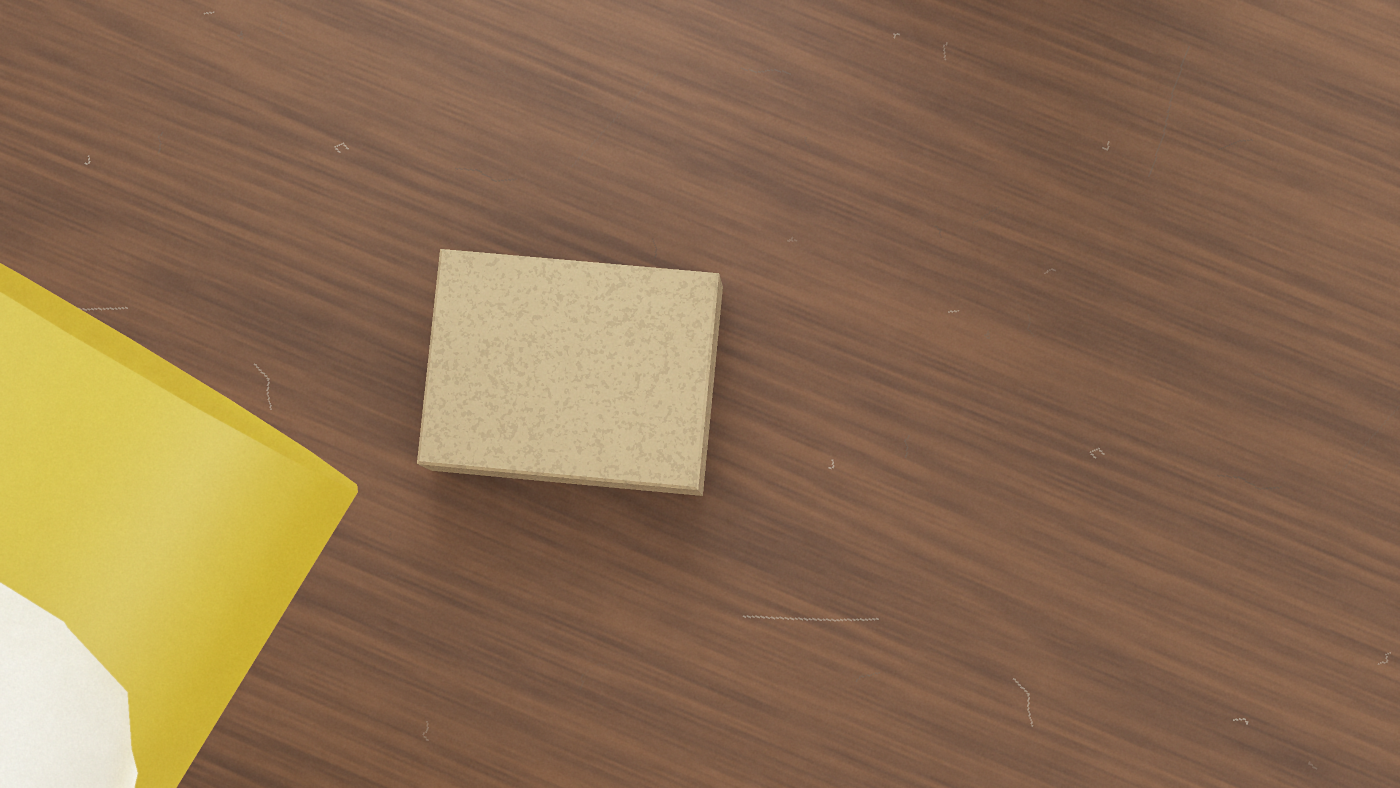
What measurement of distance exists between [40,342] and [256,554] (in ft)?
0.171

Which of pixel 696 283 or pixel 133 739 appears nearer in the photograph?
pixel 133 739

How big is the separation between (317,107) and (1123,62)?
0.753 ft

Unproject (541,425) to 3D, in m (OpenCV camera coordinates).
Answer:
(-0.043, 0.009, 0.645)

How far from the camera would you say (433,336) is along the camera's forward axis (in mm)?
649

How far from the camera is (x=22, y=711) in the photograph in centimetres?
35.4

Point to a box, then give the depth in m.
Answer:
(571, 372), 0.646 m

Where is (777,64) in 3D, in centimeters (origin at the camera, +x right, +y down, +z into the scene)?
(2.2, -9.4, 67.9)

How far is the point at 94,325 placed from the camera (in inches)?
17.45

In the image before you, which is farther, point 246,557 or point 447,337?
point 447,337

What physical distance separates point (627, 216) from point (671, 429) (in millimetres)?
70

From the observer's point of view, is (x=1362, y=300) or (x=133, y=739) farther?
(x=1362, y=300)

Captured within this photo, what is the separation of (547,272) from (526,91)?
0.207ft

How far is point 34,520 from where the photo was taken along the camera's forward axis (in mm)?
373

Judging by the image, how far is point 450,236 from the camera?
2.226 ft

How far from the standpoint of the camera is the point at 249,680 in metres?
0.668

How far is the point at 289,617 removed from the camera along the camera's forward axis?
0.669 meters

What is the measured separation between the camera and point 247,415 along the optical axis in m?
0.453
